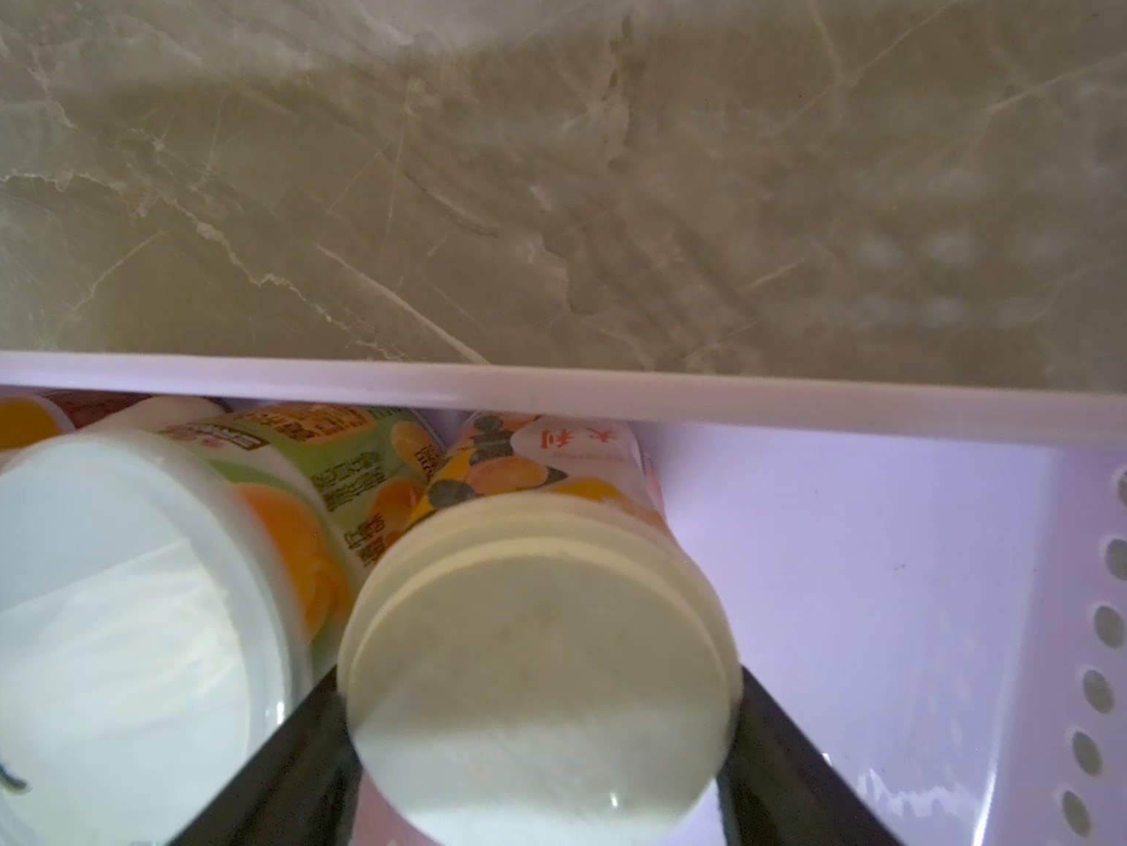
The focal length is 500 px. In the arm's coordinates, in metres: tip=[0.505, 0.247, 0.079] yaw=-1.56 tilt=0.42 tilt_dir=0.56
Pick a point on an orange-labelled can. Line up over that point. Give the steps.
Orange-labelled can: pixel (535, 636)
Going straight down, the gripper lands at: (531, 688)
Offset right in the picture: about 0.005 m
Offset up in the picture: about 0.023 m
Picture right, in the arm's axes = (cos(yaw), sin(yaw)) = (cos(-1.56), sin(-1.56)) = (0.011, -1.000)
Picture up, in the arm's axes = (-sin(yaw), cos(yaw)) = (1.000, 0.011)
Move = offset right * picture right + offset up * picture up = 0.005 * (0.011, -1.000) + 0.023 * (1.000, 0.011) = (0.023, -0.005) m
Target = tip + move = (0.505, 0.247) + (0.023, -0.005) = (0.528, 0.242) m
Distance to move = sqrt(0.023^2 + (-0.005)^2) = 0.024 m
Lined up before moving (within 0.02 m)? 0.024 >= 0.02, so no
